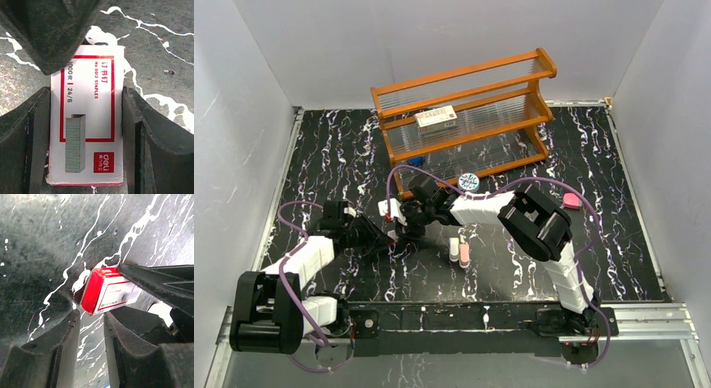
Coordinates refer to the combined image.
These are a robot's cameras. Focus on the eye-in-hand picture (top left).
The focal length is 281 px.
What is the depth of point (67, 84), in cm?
13.8
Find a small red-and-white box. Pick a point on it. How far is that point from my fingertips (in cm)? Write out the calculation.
Where the fingertips would meet: pixel (85, 93), depth ≈ 14.9 cm
Small red-and-white box: pixel (90, 125), depth ≈ 13.8 cm
Forward = object depth - fingertip depth = 13.8 - 14.9 = -1.1 cm
Right of the fingertips ≈ 0.3 cm
Down from the fingertips ≈ 1.4 cm
Straight-line distance = sqrt(forward^2 + right^2 + down^2) = sqrt((-1.1)^2 + 0.3^2 + 1.4^2) = 1.8 cm
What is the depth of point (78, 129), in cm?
13.6
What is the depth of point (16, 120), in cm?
9.5
